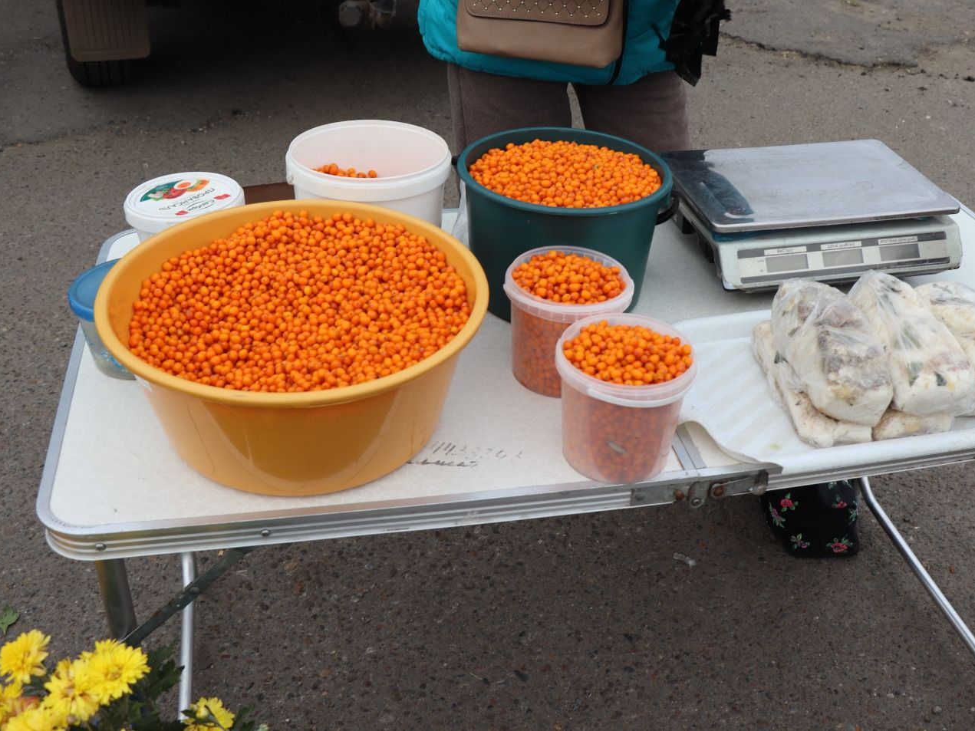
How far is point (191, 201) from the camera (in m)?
1.572
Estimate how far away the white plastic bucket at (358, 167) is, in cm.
169.8
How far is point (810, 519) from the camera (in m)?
2.389
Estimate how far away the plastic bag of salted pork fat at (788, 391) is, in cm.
139.7
